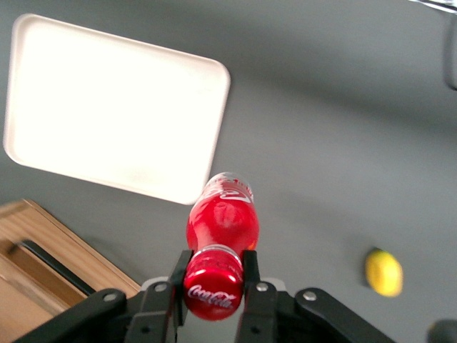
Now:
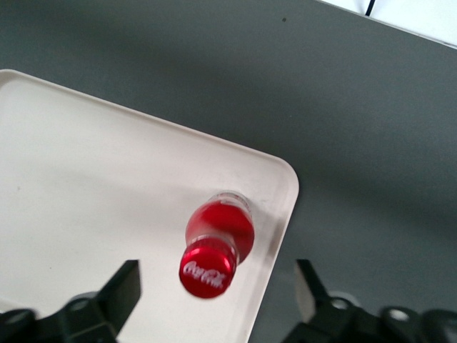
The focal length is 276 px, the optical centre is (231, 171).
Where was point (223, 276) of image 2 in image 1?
moved
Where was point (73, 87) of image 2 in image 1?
[77, 24]
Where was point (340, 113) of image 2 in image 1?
[253, 27]
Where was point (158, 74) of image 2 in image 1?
[132, 10]
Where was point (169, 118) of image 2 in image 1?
[143, 41]
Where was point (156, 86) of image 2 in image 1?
[131, 18]
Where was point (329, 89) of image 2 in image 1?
[245, 11]
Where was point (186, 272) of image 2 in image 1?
moved
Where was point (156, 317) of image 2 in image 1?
[151, 169]
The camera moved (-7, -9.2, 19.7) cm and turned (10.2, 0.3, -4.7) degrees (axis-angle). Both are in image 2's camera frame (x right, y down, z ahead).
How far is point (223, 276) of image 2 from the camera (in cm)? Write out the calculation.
Match in image 1: it moved, so can't triangulate
Depth ≈ 16.5 cm
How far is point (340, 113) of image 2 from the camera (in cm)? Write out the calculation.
Match in image 1: (253, 27)
Lens distortion: small
With the camera's turn undone = (253, 27) rotated by (-10.2, -0.3, 4.7) degrees = (259, 87)
Disparity in x = 259 - 340 = -81 px
Pixels from centre = 259 - 231 = 28 px
Depth = (focal length × move right - pixels from centre × move ahead) / disparity = (276 × (-7) - 28 × 19.7) / (-81) = (-1932 - 551.6) / (-81) = -2483.6 / (-81) = 30.7 cm
